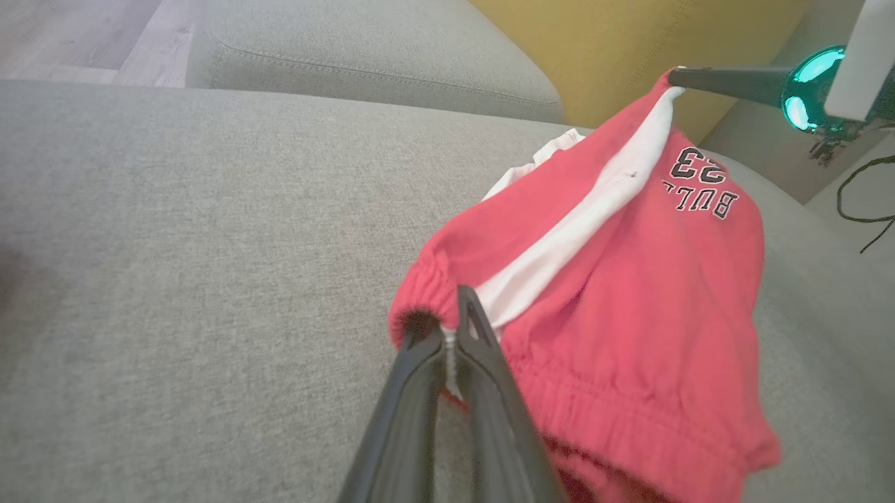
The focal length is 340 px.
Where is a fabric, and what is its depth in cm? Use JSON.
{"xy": [387, 51], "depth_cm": 44.1}
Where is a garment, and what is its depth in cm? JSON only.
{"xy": [607, 250], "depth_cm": 15.5}
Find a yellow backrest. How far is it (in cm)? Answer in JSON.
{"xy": [604, 44], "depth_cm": 53.5}
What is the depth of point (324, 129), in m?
0.232
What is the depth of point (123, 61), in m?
0.815
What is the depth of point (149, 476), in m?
0.092
